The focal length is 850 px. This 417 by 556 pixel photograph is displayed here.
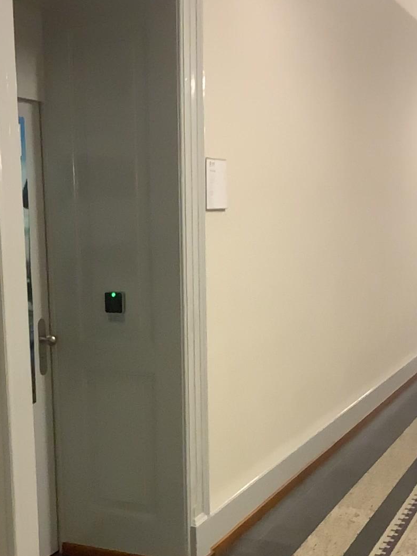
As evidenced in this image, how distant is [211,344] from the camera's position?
12.3 feet

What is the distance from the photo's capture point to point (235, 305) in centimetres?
395

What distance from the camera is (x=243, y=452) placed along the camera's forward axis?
4.11 m

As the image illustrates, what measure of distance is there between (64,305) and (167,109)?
3.10 feet

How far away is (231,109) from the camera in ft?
12.6

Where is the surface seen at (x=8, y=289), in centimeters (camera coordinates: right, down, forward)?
(-55, 3, 233)

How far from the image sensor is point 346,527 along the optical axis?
3998mm

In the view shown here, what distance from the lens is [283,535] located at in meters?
3.91

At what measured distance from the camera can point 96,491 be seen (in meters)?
3.65

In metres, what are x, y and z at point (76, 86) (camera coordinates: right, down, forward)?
(-0.54, -0.78, 3.52)

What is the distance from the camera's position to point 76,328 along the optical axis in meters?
3.62

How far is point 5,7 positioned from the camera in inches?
90.8

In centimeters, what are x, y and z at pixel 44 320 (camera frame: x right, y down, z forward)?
(-73, 19, 373)
